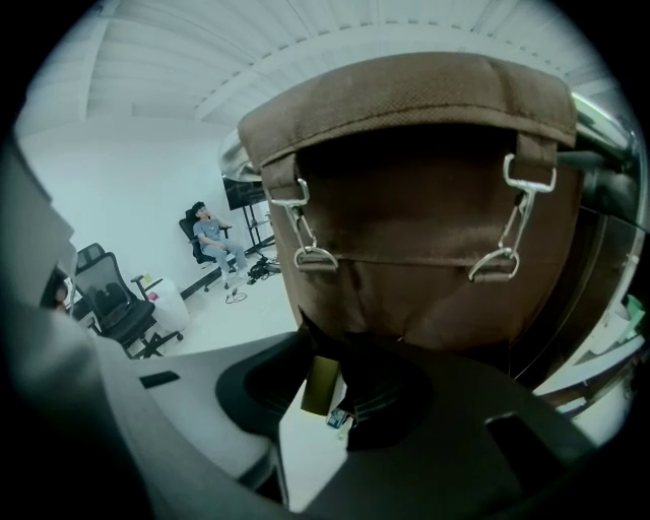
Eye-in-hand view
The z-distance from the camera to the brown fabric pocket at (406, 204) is 0.07 m.
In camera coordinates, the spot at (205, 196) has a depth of 2.14 m.
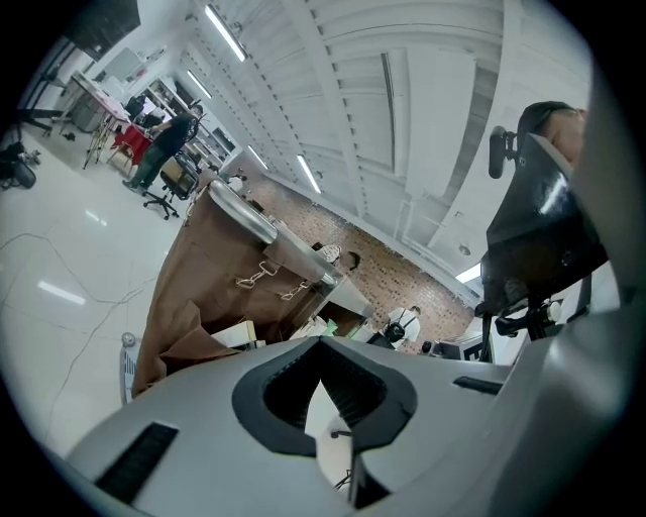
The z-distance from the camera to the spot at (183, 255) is 0.21 m.
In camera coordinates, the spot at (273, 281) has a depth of 0.31 m.
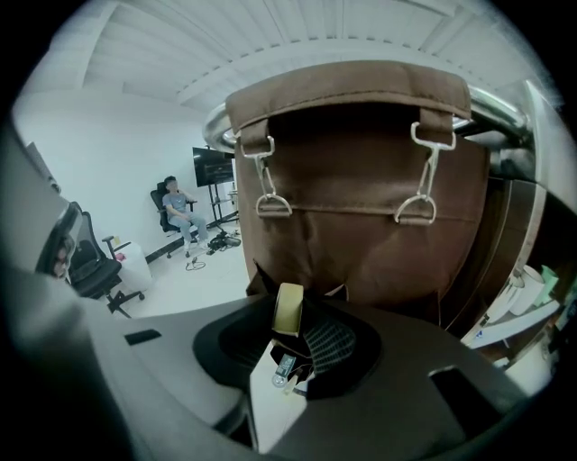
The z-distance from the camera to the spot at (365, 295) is 0.13 m.
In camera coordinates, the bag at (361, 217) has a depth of 0.10 m.
